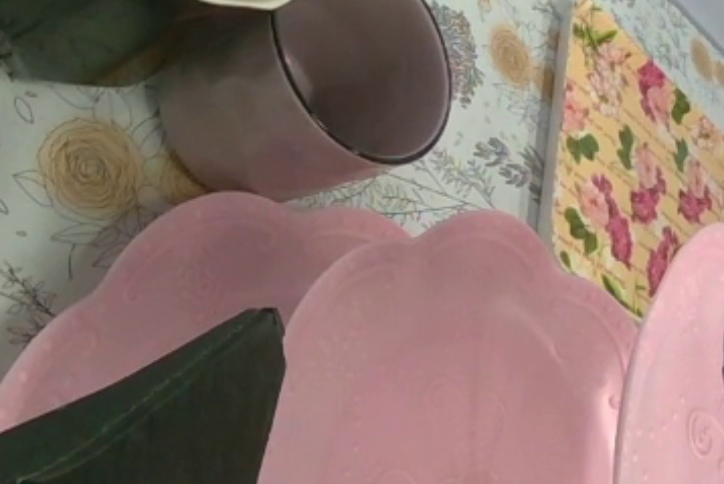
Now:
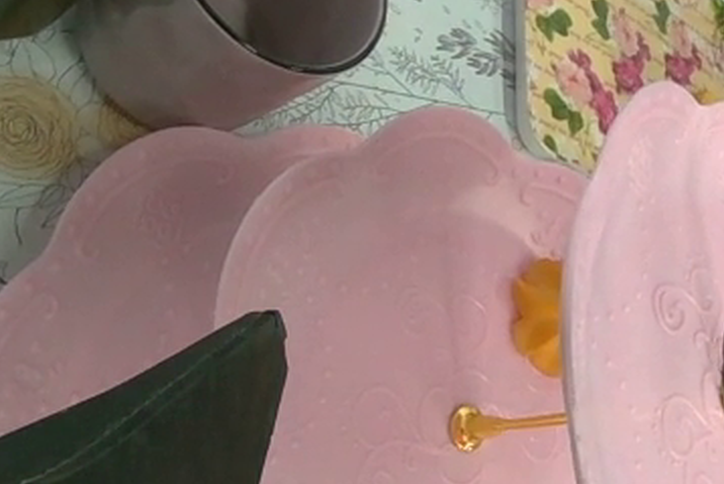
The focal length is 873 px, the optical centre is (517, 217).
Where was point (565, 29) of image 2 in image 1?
[592, 154]
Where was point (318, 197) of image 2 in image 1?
[375, 279]
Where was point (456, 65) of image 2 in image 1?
[489, 172]
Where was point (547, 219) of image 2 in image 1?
[570, 332]
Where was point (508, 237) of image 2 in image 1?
[536, 344]
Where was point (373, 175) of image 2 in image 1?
[425, 266]
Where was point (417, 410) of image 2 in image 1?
out of view
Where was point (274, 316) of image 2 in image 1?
on the gripper
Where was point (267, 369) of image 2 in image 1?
on the gripper
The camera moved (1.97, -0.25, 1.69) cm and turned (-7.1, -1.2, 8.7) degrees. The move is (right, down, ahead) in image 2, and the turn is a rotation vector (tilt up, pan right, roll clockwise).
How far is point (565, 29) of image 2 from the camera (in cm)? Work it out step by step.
In image 1: (592, 154)
Lens distortion: small
With the camera's turn undone = (592, 154) rotated by (7.1, 1.2, -8.7) degrees = (593, 32)
Shift in x = 593 - 565 = 28 px
Pixels from centre = 593 - 517 = 76 px
Depth = (focal length * move right - pixels from centre * move ahead) / shift = (873 * 1.97 - 76 * 1.69) / 28 = (1719.81 - 128.44) / 28 = 1591.37 / 28 = 56.8 cm
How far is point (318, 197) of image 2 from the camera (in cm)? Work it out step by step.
In image 1: (375, 279)
Lens distortion: small
With the camera's turn undone = (375, 279) rotated by (7.1, 1.2, -8.7) degrees = (397, 190)
Shift in x = 397 - 318 = 79 px
Pixels from centre = 397 - 517 = -120 px
Depth = (focal length * move right - pixels from centre * move ahead) / shift = (873 * 1.97 - (-120) * 1.69) / 79 = (1719.81 - (-202.8)) / 79 = 1922.61 / 79 = 24.3 cm
